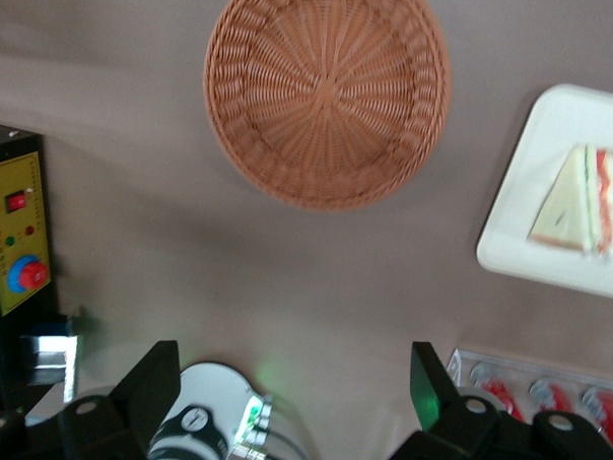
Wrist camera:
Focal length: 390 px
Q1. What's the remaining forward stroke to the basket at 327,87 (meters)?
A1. 0.371 m

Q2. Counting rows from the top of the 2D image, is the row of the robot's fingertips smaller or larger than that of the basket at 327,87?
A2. larger

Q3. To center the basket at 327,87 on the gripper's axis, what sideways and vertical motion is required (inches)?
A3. 0.5 in right / 6.5 in up

